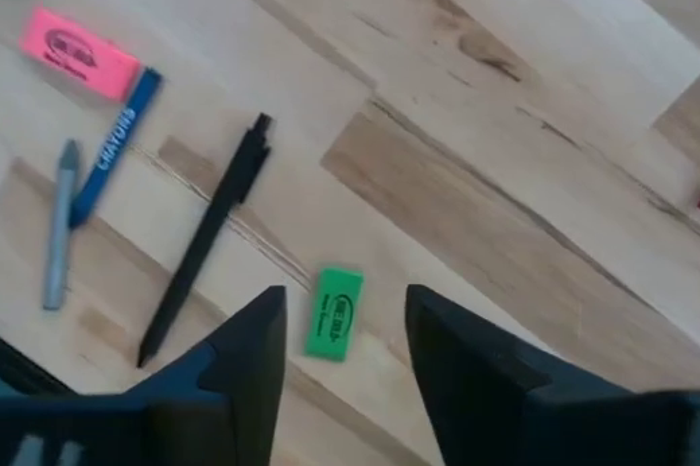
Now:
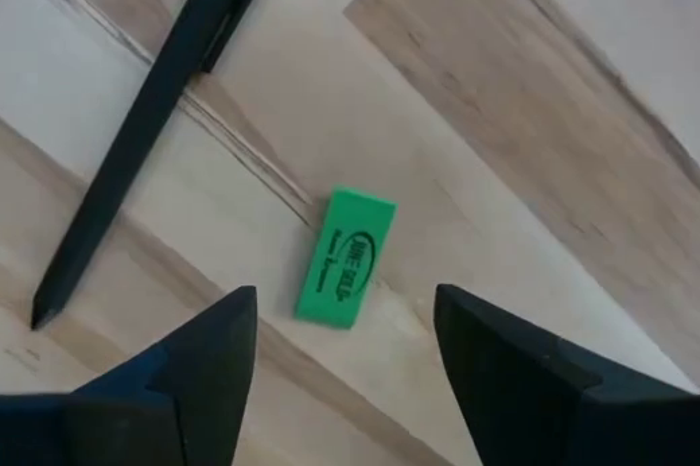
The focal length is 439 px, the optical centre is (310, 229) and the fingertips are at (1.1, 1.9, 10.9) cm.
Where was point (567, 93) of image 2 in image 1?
[466, 198]
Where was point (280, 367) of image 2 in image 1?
[298, 390]
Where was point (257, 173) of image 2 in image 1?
[276, 261]
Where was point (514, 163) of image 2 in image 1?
[440, 244]
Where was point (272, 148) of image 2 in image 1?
[284, 245]
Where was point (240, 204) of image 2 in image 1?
[265, 281]
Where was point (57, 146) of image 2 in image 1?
[156, 251]
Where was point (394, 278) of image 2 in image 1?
[370, 325]
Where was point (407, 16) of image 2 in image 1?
[357, 162]
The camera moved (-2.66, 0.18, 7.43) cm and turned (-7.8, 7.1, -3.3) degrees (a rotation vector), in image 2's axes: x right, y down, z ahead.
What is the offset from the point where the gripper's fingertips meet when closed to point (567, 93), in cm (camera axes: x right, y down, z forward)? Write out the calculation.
Match in image 1: (466, 198)
Lens distortion: small
Corrected for the turn = (466, 198) rotated by (7.8, -7.1, 3.3) degrees = (412, 147)
Parallax in x = 412 - 567 = -155 px
Pixels from centre = 412 - 310 = 102 px
Depth = (focal length * move right - pixels from centre * move ahead) / parallax = (439 * (-2.66) - 102 * 7.43) / (-155) = (-1167.74 - 757.86) / (-155) = -1925.6 / (-155) = 12.4 cm
Right of the camera = (x - centre x) * depth / focal length = (567 - 310) * 12.4 / 439 = 7.3 cm
Down from the camera = (y - centre y) * depth / focal length = (93 - 229) * 12.4 / 439 = -3.8 cm
Offset = (right, down, depth) - fingertips = (7.3, -3.8, 12.4) - (1.1, 1.9, 10.9) = (6.2, -5.7, 1.5) cm
Between the fingers? no
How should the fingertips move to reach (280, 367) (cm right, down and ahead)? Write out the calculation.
Match in image 1: (298, 390)
Lens distortion: small
Corrected for the turn = (298, 390) rotated by (7.8, -7.1, 3.3) degrees = (237, 324)
Parallax in x = 237 - 280 = -43 px
Pixels from centre = 237 - 310 = -73 px
Depth = (focal length * move right - pixels from centre * move ahead) / parallax = (439 * (-2.66) - (-73) * 7.43) / (-43) = (-1167.74 - (-542.39)) / (-43) = -625.35 / (-43) = 14.5 cm
Right of the camera = (x - centre x) * depth / focal length = (280 - 310) * 14.5 / 439 = -1.0 cm
Down from the camera = (y - centre y) * depth / focal length = (367 - 229) * 14.5 / 439 = 4.6 cm
Offset = (right, down, depth) - fingertips = (-1.0, 4.6, 14.5) - (1.1, 1.9, 10.9) = (-2.1, 2.7, 3.6) cm
Between the fingers? no
